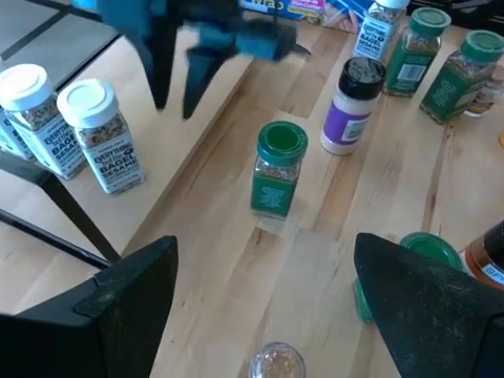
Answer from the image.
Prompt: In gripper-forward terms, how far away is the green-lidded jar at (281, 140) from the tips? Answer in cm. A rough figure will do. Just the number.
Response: 20

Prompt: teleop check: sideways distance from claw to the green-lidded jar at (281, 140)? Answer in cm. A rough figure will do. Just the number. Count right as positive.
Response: +3

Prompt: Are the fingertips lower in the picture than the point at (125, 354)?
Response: no

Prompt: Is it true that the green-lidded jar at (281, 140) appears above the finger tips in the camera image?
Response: yes

